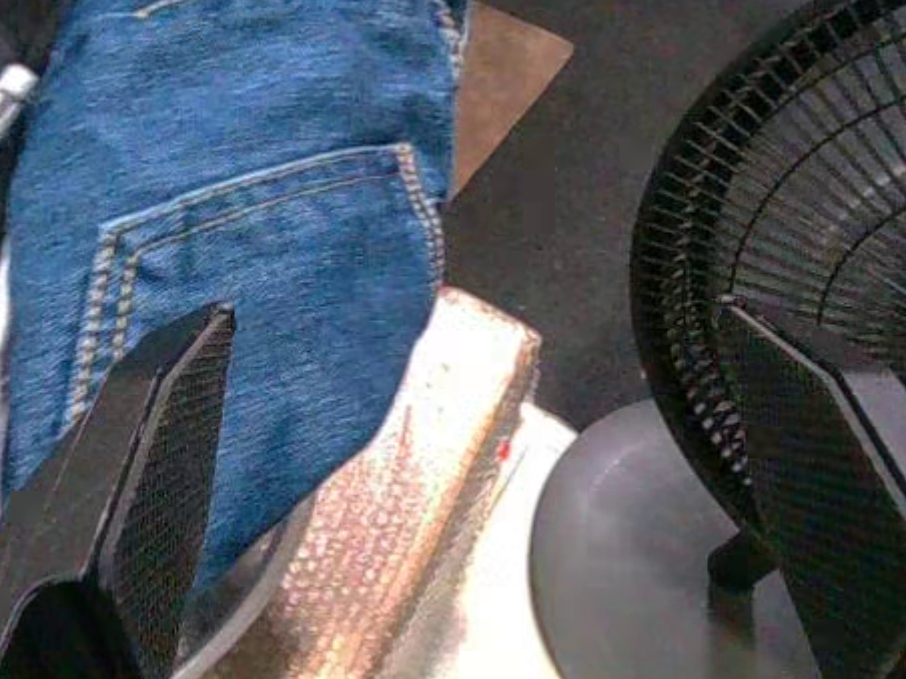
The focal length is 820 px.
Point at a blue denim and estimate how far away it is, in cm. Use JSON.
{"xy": [241, 129], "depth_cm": 19.7}
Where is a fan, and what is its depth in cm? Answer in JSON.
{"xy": [846, 183], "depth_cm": 33.4}
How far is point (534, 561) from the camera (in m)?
0.71
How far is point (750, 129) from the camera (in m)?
0.35
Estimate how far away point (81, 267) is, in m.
0.17
